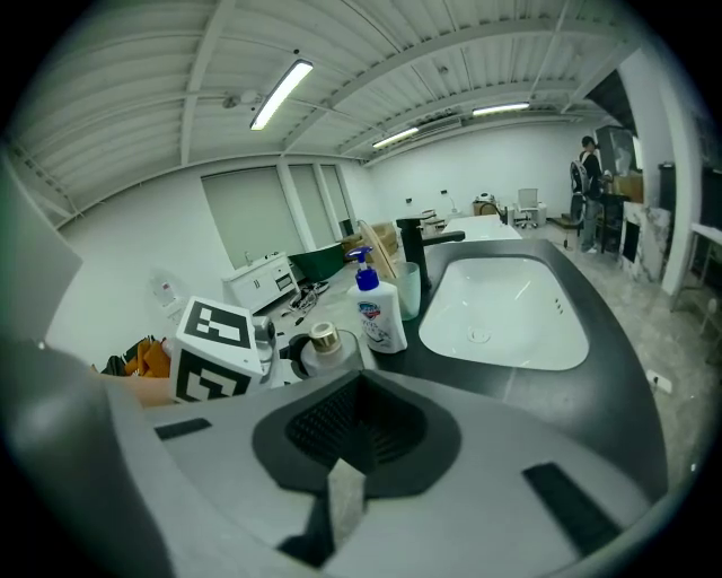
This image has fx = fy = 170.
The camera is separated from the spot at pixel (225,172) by 2.07 meters.
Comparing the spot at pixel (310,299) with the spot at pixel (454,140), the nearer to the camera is the spot at pixel (310,299).
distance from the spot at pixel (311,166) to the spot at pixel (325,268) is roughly 2.57 meters
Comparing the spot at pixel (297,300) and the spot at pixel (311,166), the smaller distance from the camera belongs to the spot at pixel (297,300).
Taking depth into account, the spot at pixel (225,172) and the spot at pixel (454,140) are 4.85 meters apart.
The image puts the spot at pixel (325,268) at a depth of 2.99 meters.
